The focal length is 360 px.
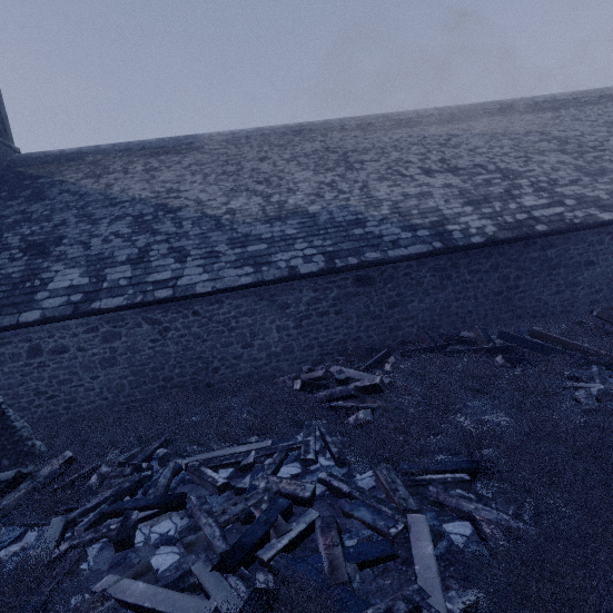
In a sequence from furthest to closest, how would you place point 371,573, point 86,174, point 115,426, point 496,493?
point 86,174 > point 115,426 > point 496,493 > point 371,573

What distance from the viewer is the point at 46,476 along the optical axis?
17.3 feet

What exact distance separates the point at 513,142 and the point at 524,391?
12.3 m

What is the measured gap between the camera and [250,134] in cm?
1492

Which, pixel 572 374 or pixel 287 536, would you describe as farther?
pixel 572 374

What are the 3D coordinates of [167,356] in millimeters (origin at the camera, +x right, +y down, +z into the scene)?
(-3529, 1275, 8807)

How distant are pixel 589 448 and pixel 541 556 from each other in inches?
77.1

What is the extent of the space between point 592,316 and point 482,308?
8.40ft

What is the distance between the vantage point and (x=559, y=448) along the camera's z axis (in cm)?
443

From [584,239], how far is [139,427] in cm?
1301

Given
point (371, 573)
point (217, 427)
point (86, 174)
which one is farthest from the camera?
point (86, 174)

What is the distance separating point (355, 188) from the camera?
1189 centimetres

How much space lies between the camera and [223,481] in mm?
4915

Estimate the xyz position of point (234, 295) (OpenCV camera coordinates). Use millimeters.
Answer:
(-1868, -275, 9056)

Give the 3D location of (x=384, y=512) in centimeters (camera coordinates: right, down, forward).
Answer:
(85, 228, 391)

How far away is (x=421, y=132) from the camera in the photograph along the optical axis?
50.2 feet

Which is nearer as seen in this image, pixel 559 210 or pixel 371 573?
pixel 371 573

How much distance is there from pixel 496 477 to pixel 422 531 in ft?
3.99

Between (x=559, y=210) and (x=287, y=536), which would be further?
(x=559, y=210)

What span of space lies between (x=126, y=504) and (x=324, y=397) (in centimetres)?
373

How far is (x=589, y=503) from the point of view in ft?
11.3

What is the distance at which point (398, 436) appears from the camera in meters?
4.86

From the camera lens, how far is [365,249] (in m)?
9.82
